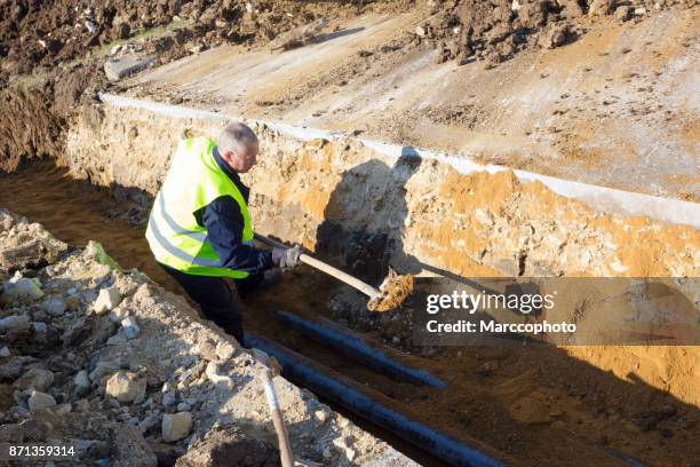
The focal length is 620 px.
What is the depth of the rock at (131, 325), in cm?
431.2
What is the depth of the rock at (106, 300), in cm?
458.2
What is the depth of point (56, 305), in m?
4.70
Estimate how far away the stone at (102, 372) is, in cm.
398.0
